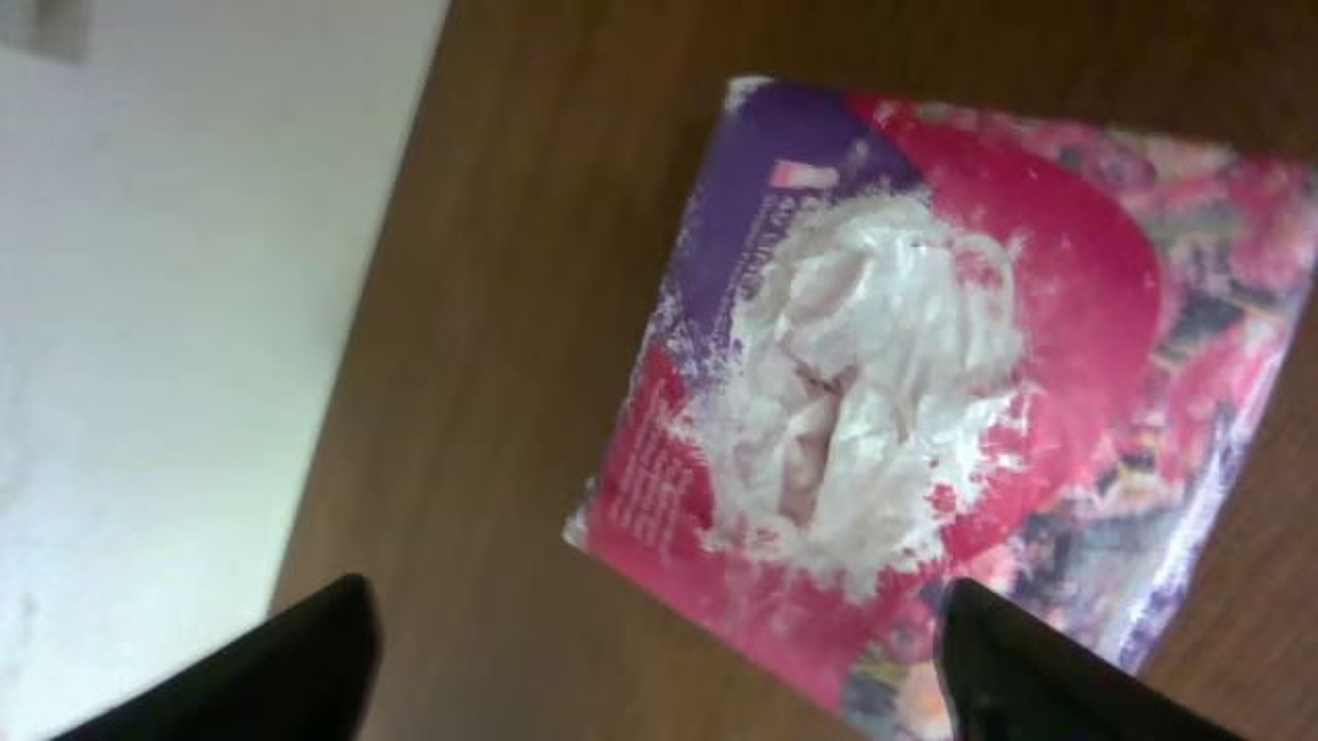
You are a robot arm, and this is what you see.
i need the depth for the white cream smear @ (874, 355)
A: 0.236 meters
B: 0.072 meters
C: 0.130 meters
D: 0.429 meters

C

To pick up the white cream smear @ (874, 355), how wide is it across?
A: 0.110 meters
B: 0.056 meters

B

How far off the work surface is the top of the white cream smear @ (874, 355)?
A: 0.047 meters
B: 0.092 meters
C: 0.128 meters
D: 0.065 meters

D

